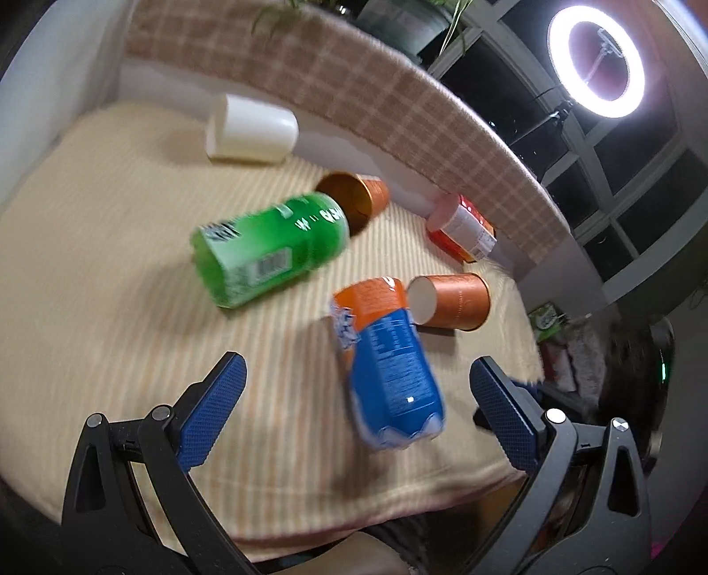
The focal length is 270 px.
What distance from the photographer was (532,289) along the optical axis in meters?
0.695

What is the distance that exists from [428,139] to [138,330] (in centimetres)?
40.4

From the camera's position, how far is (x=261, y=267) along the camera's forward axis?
170 millimetres

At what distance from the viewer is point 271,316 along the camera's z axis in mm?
205

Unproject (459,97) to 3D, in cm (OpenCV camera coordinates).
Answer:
(44.1, -77.6, 90.3)

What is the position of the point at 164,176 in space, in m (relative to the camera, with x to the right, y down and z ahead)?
(-0.188, -0.103, 0.207)

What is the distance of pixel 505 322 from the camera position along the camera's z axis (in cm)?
42.0

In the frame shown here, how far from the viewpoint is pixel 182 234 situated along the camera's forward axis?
0.193 meters

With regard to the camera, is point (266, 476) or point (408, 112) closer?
point (266, 476)

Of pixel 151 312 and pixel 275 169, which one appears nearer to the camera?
pixel 151 312

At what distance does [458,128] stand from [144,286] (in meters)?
0.415

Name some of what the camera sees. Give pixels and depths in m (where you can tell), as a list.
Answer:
- white cylindrical cup (252,128): 0.235 m
- green soda can (270,252): 0.172 m
- ring light (595,62)
- checked beige cushion (354,93): 0.294 m

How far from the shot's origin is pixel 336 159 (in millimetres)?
378

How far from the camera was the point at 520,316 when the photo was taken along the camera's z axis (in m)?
0.481

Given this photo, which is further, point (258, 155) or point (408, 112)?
point (408, 112)

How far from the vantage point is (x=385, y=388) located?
0.167 meters

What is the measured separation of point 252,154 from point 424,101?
233 mm

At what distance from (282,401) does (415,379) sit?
9.3cm
